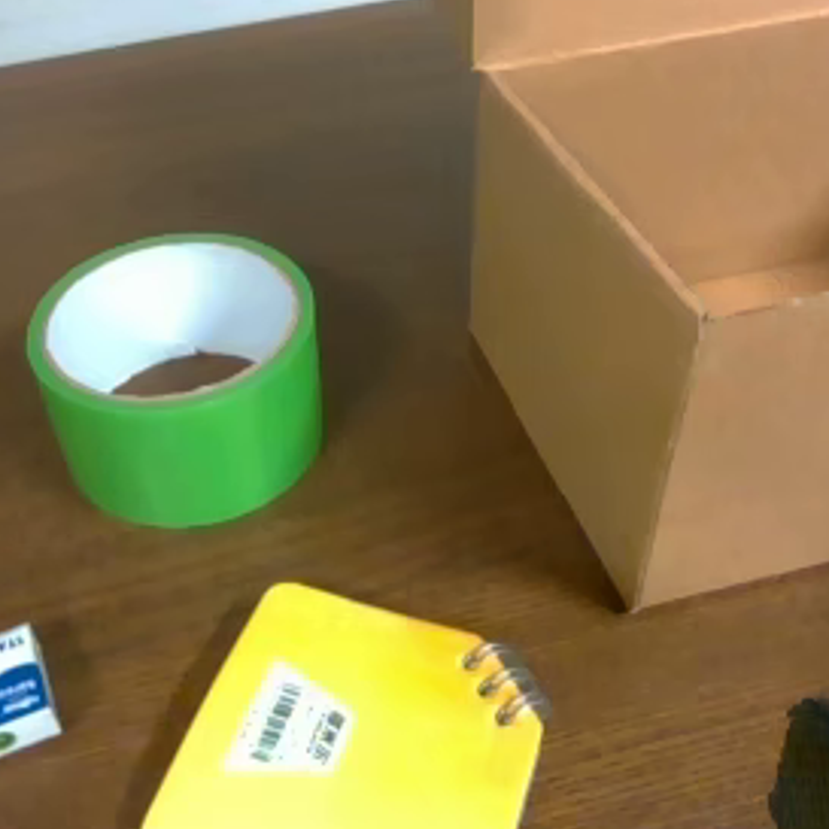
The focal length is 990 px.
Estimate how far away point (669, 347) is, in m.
0.21
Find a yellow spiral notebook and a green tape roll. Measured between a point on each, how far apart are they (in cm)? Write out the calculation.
Yellow spiral notebook: at (341, 800), depth ≈ 22.4 cm
Green tape roll: at (192, 457), depth ≈ 28.5 cm
Gap in the image plane ≈ 8.6 cm
Depth gap = 28.5 - 22.4 = 6.1 cm
Straight-line distance = √(gap in the image plane² + depth gap²) = √(8.6² + 6.1²) = 10.5 cm
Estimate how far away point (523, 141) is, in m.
0.27
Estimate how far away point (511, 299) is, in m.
0.31
